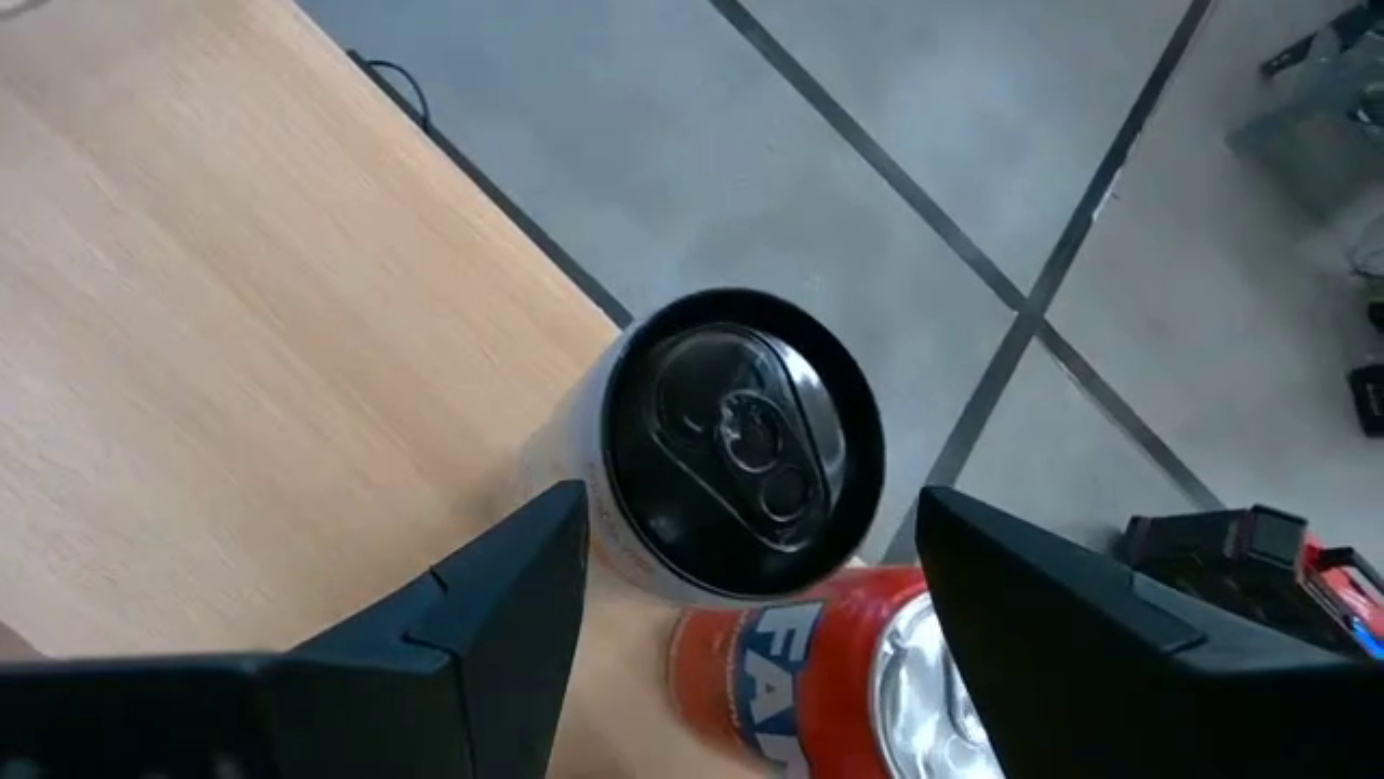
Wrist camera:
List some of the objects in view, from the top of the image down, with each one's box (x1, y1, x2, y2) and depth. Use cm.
- white can with black top: [517, 290, 884, 608], 11.7 cm
- red soda can: [668, 567, 1001, 779], 15.9 cm

